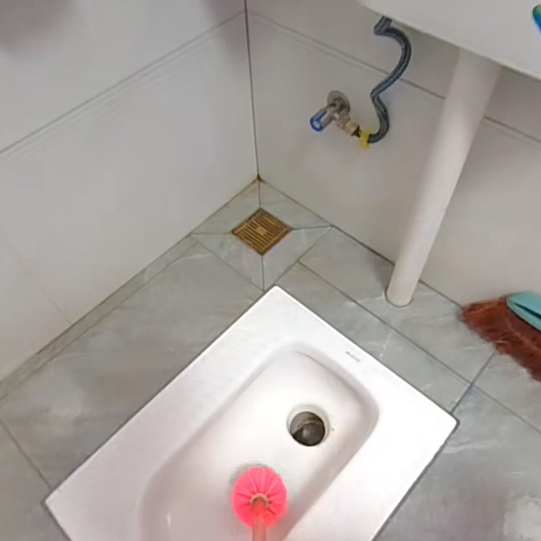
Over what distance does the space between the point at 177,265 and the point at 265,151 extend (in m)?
0.316

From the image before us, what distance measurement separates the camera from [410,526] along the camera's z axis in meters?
0.728

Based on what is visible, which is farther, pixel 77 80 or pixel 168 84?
pixel 168 84

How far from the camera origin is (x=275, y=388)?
0.948 meters

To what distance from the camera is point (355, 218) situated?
40.14 inches

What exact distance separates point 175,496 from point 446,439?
45.6cm

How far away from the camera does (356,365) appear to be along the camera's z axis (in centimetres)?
87.6

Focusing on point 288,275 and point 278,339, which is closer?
point 278,339

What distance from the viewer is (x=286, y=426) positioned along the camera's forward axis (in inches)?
37.40

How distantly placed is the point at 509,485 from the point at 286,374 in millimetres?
422

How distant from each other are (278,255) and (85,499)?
568 mm

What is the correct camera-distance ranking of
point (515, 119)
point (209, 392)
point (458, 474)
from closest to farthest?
point (515, 119) < point (458, 474) < point (209, 392)

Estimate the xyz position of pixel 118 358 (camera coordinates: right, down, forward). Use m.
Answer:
(-0.286, 0.165, 0.905)

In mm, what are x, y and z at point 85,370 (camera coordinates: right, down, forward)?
(-344, 186, 900)

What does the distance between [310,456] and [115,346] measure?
0.430 metres

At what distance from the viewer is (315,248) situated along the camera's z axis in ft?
3.411

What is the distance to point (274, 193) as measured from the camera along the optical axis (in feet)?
3.709

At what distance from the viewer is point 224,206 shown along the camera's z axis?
3.602ft

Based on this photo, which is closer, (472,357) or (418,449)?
(418,449)

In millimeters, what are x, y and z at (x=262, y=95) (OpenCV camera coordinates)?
(-15, -349, 963)

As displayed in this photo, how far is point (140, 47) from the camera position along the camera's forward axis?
2.397 feet

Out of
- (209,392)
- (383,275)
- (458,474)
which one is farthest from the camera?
(383,275)

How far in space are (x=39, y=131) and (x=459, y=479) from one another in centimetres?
82.1
